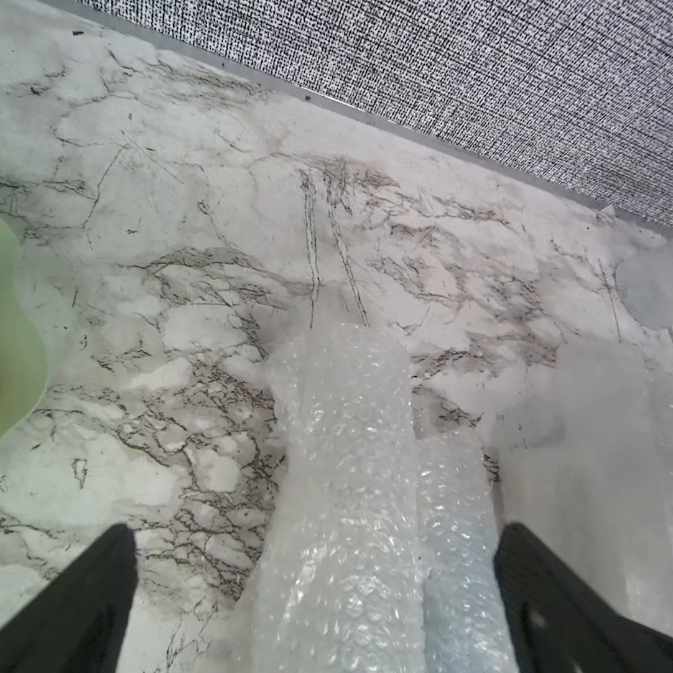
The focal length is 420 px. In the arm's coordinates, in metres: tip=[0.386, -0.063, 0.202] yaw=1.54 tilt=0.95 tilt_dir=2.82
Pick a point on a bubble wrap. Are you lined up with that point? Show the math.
Bubble wrap: at (468, 643)
Going straight down, the gripper lands at: (197, 521)
Error right in the picture ≈ 0.147 m
Error up in the picture ≈ -0.060 m
Picture right, in the arm's axes = (cos(yaw), sin(yaw)) = (cos(1.54), sin(1.54)) = (0.031, 1.000)
Picture up, in the arm's axes = (-sin(yaw), cos(yaw)) = (-1.000, 0.031)
Move = error right × picture right + error up × picture up = 0.147 × (0.031, 1.000) + (-0.060) × (-1.000, 0.031) = (0.065, 0.145) m
Goal = tip + move = (0.386, -0.063) + (0.065, 0.145) = (0.451, 0.082) m
Distance to move = √(0.065² + 0.145²) = 0.159 m
Lined up (within 0.02 m)? 0.159 ≥ 0.02, so no
